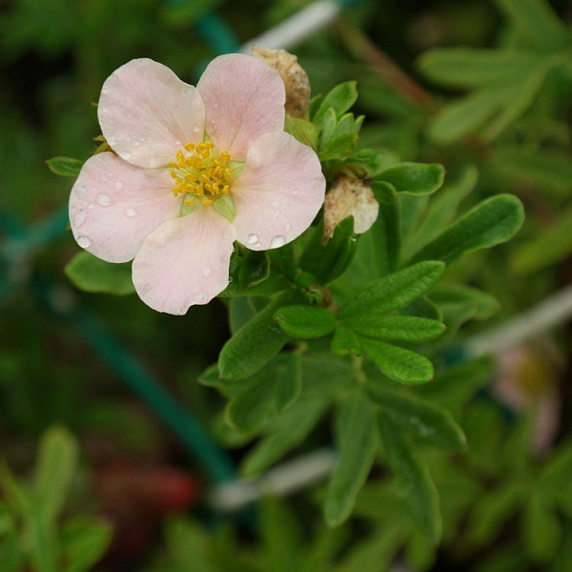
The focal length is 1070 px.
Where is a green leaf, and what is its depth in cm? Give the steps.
Pixel: (351, 457)
Endpoints: (337, 525), (363, 396)
Size in pixels = sqrt((363 - 337)^2 + (525 - 396)^2) = 132 px
Physical size ≈ 1.9 cm
Distance = focal length * physical size / size in pixels = 1070 * 1.9 / 132 = 15.4 cm
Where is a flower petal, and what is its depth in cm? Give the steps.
Pixel: (276, 192)
Endpoints: (258, 249), (294, 138)
Size in pixels = sqrt((294 - 258)^2 + (249 - 138)^2) = 117 px
Physical size ≈ 1.3 cm
Distance = focal length * physical size / size in pixels = 1070 * 1.3 / 117 = 11.9 cm
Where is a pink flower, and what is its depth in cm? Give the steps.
Pixel: (192, 176)
Endpoints: (119, 260), (279, 77)
Size in pixels = sqrt((279 - 119)^2 + (260 - 77)^2) = 243 px
Physical size ≈ 2.9 cm
Distance = focal length * physical size / size in pixels = 1070 * 2.9 / 243 = 12.8 cm
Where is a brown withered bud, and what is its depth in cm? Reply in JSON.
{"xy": [289, 78], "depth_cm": 12.7}
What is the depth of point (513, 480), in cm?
21.4
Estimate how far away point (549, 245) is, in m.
0.207
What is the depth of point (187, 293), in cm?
12.2
